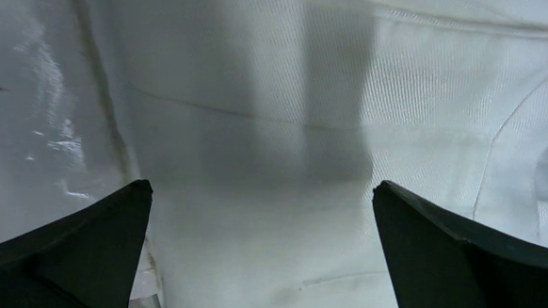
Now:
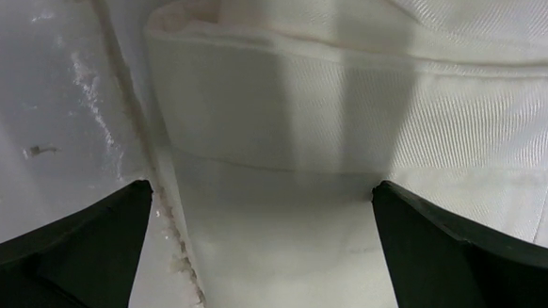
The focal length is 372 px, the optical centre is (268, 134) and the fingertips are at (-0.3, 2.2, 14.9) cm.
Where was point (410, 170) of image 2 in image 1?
[369, 125]
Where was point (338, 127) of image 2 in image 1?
[301, 71]
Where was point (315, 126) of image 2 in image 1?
[279, 68]
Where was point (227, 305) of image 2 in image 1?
[180, 269]
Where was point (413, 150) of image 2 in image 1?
[372, 102]
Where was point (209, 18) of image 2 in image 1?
out of view
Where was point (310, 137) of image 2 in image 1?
[273, 80]
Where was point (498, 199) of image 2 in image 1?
[447, 159]
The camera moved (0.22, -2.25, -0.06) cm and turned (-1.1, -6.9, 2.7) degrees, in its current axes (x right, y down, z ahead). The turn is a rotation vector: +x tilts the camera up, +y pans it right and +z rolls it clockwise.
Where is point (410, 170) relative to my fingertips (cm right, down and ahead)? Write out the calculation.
Match in image 1: (369, 125)
Lens distortion: small
With the camera's turn undone = (369, 125) rotated by (1.1, 6.9, -2.7) degrees = (418, 111)
Disparity in y = 111 - 170 = -59 px
Pixels from centre = 111 - 134 = -23 px
Depth = (focal length * move down - pixels from centre * move ahead) / disparity = (372 * (-2.25) - (-23) * (-0.06)) / (-59) = (-837 - 1.38) / (-59) = -838.38 / (-59) = 14.2 cm
Right of the camera = (x - centre x) * depth / focal length = (410 - 268) * 14.2 / 372 = 5.4 cm
Down from the camera = (y - centre y) * depth / focal length = (170 - 134) * 14.2 / 372 = 1.4 cm
Offset = (right, down, depth) - fingertips = (5.4, 1.4, 14.2) - (-0.3, 2.2, 14.9) = (5.7, -0.8, -0.7) cm
Would closing now pinch that exact spot? no
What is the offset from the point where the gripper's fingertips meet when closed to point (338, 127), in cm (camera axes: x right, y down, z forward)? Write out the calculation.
Match in image 1: (301, 71)
Lens distortion: small
With the camera's turn undone = (301, 71) rotated by (1.1, 6.9, -2.7) degrees = (344, 60)
Disparity in y = 60 - 127 = -67 px
Pixels from centre = 60 - 134 = -74 px
Depth = (focal length * move down - pixels from centre * move ahead) / disparity = (372 * (-2.25) - (-74) * (-0.06)) / (-67) = (-837 - 4.44) / (-67) = -841.44 / (-67) = 12.6 cm
Right of the camera = (x - centre x) * depth / focal length = (338 - 268) * 12.6 / 372 = 2.4 cm
Down from the camera = (y - centre y) * depth / focal length = (127 - 134) * 12.6 / 372 = -0.2 cm
Offset = (right, down, depth) - fingertips = (2.4, -0.2, 12.6) - (-0.3, 2.2, 14.9) = (2.7, -2.4, -2.3) cm
Would closing now pinch that exact spot? no
